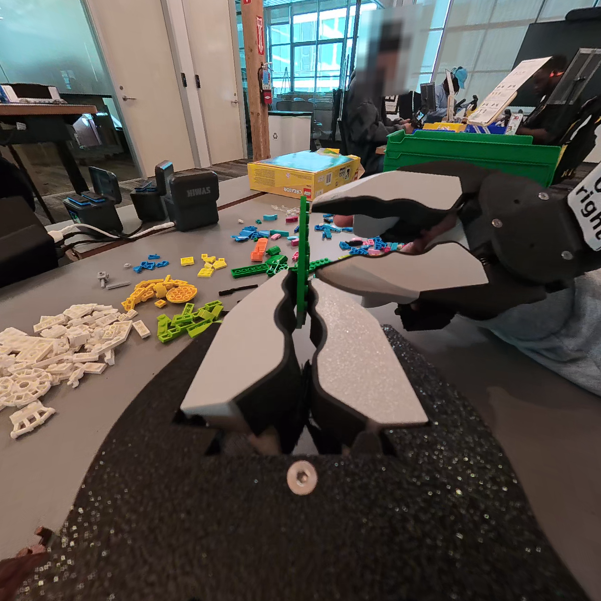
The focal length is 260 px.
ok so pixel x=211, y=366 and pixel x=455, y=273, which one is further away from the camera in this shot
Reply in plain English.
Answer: Pixel x=455, y=273 is more distant.
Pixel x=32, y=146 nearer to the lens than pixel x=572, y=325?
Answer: No
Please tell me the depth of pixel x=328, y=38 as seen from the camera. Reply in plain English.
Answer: I'd estimate 471.2 cm.
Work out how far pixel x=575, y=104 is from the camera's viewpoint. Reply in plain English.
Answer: Close to 206.0 cm.
